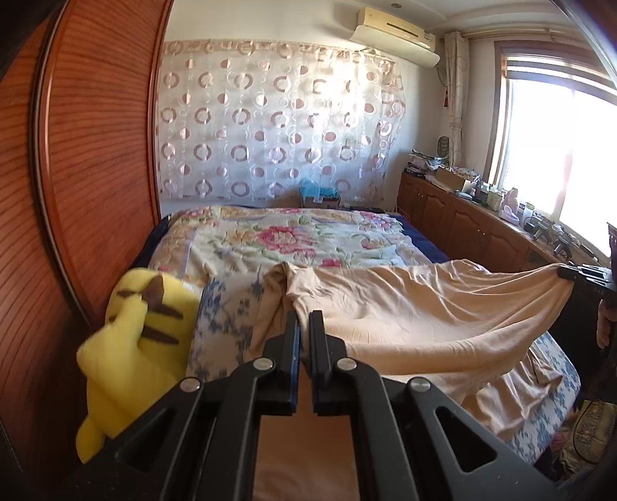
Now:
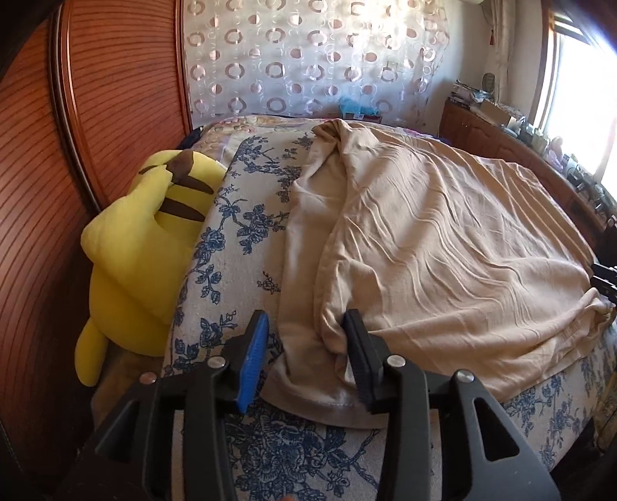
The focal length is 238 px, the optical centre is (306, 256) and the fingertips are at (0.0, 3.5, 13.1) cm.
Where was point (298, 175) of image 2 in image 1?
[250, 340]
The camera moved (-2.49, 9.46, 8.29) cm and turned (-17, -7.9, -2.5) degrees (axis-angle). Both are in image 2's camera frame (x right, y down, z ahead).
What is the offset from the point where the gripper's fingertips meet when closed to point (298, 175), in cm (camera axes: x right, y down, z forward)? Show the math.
Match in image 1: (250, 340)
Lens distortion: too large to triangulate
Depth by eye ≈ 23.4 cm
Right of the camera ≈ -0.8 cm
Down from the camera ≈ -8.2 cm
From the fingertips = (right, down, depth) - fingertips = (-0.8, -8.2, 23.4) - (0.0, 3.5, 13.1) = (-0.8, -11.7, 10.3) cm
Between the fingers? no
